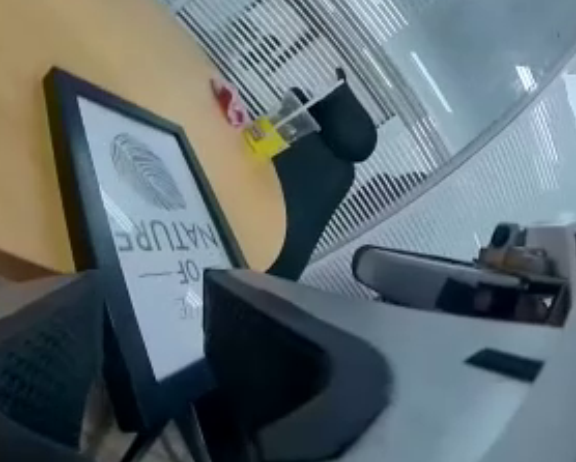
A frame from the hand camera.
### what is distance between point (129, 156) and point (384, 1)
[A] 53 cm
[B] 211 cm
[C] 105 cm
C

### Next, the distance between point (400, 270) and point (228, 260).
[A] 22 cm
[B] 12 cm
B

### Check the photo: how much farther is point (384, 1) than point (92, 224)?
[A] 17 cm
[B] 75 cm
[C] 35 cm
B

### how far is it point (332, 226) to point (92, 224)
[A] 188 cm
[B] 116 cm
B

